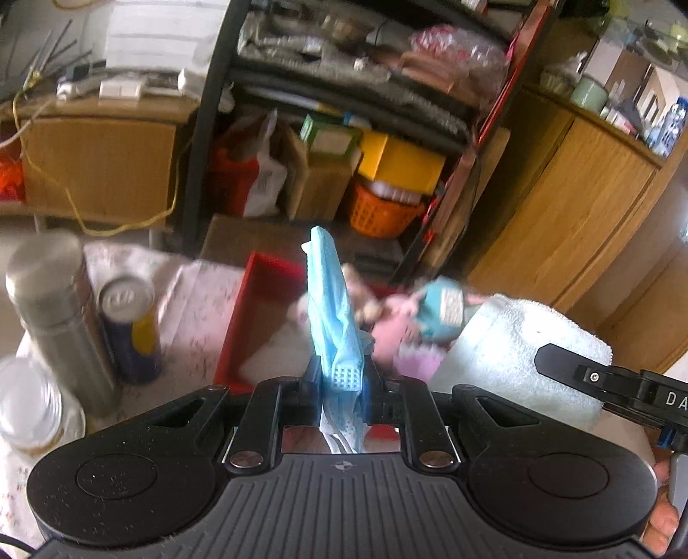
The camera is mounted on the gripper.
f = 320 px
<question>please estimate depth for the orange basket near (382, 210)</question>
<answer>849 mm</answer>
<question>From this vantage point, how far off is the wooden cabinet near (572, 206)?</question>
<answer>618 mm</answer>
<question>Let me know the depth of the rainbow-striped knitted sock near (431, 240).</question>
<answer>I don't see a rainbow-striped knitted sock.</answer>
<question>Where in the image do you see a blue face mask, and how far from the camera (in mm)?</question>
<answer>(331, 301), 123 mm</answer>
